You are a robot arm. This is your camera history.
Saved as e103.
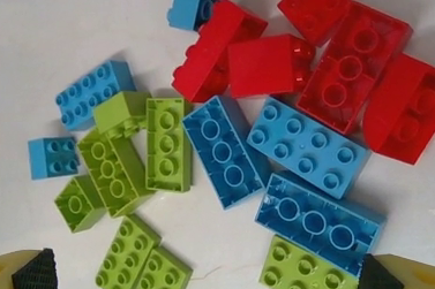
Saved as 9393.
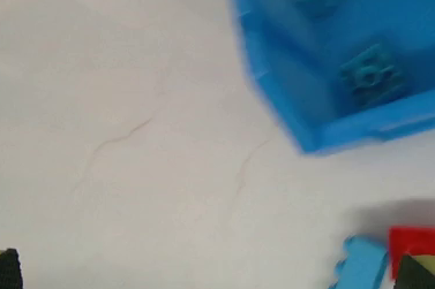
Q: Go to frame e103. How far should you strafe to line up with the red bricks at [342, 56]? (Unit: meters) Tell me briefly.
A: 0.073 metres to the right to line up with the red bricks at [342, 56].
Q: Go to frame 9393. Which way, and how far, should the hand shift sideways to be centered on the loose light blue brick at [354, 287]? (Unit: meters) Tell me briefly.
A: 0.088 metres to the right to line up with the loose light blue brick at [354, 287].
